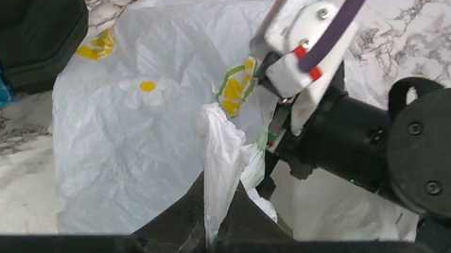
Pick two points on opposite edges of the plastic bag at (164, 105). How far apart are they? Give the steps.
Actual size ≈ 15.2 cm
Endpoints: (54, 105), (274, 105)
Size in the image = 274 - 54 = 220 px
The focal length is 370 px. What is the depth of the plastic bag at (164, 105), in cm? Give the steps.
Depth = focal length × actual size / size in the image = 370 × 15.2 / 220 = 25.6 cm
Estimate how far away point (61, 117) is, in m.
0.251
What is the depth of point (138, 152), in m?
0.245
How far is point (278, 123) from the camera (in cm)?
23.5
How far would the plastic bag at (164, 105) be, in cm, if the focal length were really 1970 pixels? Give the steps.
Depth = focal length × actual size / size in the image = 1970 × 15.2 / 220 = 136.1 cm
